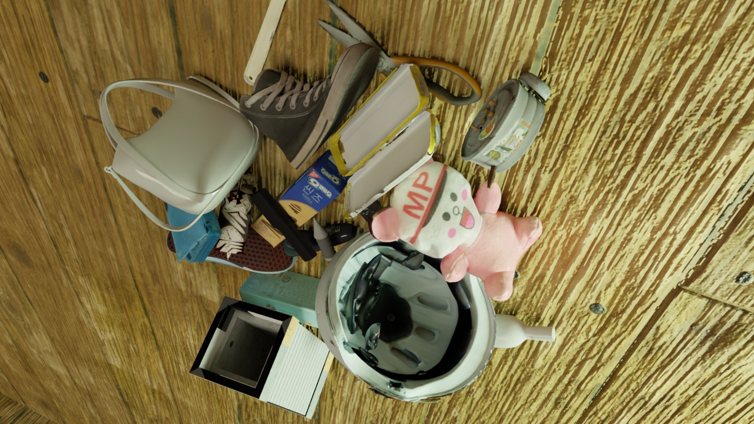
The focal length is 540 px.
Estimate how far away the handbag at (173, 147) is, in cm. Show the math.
Endpoints: (105, 133), (260, 133)
True span: about 21.6 cm
Span in the image = 260 - 105 = 155 px
Distance = focal length * true span / span in the image = 540 * 21.6 / 155 = 75.3 cm
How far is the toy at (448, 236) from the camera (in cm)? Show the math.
Endpoints: (374, 215), (511, 296)
True span: about 20.7 cm
Span in the image = sqrt((511 - 374)^2 + (296 - 215)^2) = 159 px
Distance = focal length * true span / span in the image = 540 * 20.7 / 159 = 70.3 cm
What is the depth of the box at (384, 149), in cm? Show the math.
Endpoints: (413, 64), (351, 216)
True span: about 20.7 cm
Span in the image = sqrt((413 - 351)^2 + (216 - 64)^2) = 164 px
Distance = focal length * true span / span in the image = 540 * 20.7 / 164 = 68.2 cm
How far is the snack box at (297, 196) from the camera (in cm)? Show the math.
Endpoints: (264, 239), (337, 168)
True span: about 15.9 cm
Span in the image = sqrt((337 - 264)^2 + (239 - 168)^2) = 102 px
Distance = focal length * true span / span in the image = 540 * 15.9 / 102 = 84.2 cm
